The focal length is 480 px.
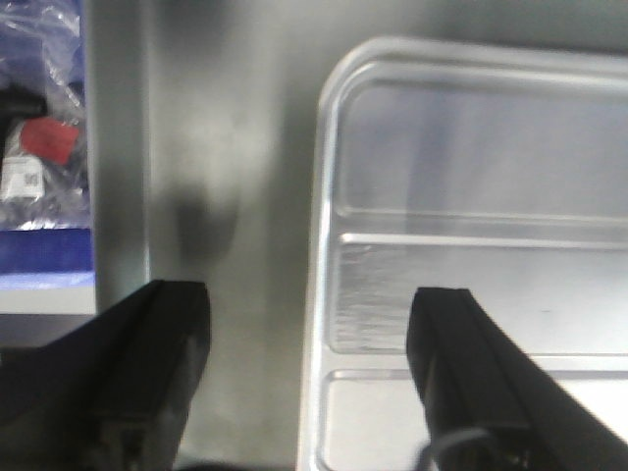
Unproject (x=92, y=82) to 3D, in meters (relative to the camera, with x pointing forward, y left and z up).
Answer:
(0.120, 0.052, 0.032)

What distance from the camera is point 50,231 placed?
53.5cm

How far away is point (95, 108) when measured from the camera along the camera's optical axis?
4.82 inches

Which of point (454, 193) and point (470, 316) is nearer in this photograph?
point (470, 316)

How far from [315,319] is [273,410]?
1.37 inches

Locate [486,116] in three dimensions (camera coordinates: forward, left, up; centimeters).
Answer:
(13.8, -5.2, 2.8)

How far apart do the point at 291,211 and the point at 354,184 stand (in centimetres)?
2.0

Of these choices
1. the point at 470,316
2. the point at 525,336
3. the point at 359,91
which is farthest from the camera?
the point at 525,336

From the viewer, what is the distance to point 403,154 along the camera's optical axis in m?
0.139

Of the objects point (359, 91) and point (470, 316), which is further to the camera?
point (359, 91)

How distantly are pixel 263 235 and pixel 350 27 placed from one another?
0.207 ft

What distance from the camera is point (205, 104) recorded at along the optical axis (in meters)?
0.134

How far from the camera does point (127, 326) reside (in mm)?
90

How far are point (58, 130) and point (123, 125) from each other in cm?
45.2

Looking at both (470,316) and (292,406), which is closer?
(470,316)

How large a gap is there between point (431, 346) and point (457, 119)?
0.070 metres

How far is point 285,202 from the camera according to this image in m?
0.142

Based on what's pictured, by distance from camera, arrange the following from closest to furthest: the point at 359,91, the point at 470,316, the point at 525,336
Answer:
the point at 470,316
the point at 359,91
the point at 525,336

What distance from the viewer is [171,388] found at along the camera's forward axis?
8.0 centimetres

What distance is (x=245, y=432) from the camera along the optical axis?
16.0 cm

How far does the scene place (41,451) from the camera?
6.1 centimetres

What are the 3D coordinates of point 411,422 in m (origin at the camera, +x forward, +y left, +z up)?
(0.163, -0.036, -0.070)

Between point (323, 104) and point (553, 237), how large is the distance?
83 mm
